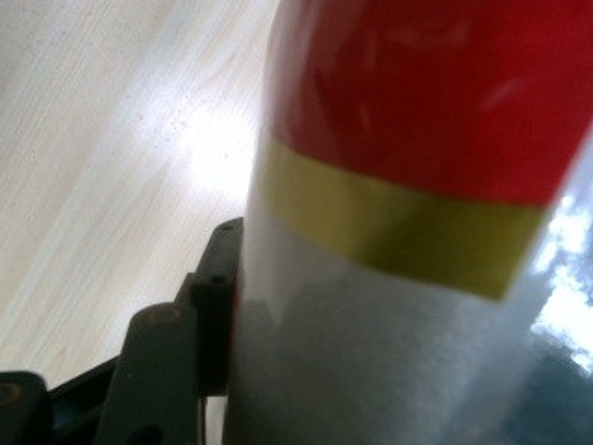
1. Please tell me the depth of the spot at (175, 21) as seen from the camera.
Estimated at 22.2 centimetres.
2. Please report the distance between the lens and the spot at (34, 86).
I'd say 16.9 centimetres.
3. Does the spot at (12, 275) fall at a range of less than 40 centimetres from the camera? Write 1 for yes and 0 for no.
1
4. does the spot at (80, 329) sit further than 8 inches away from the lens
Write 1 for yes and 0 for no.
1
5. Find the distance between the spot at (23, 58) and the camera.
Around 15.9 centimetres.
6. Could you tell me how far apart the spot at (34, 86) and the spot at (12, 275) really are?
Estimated: 10.6 centimetres.
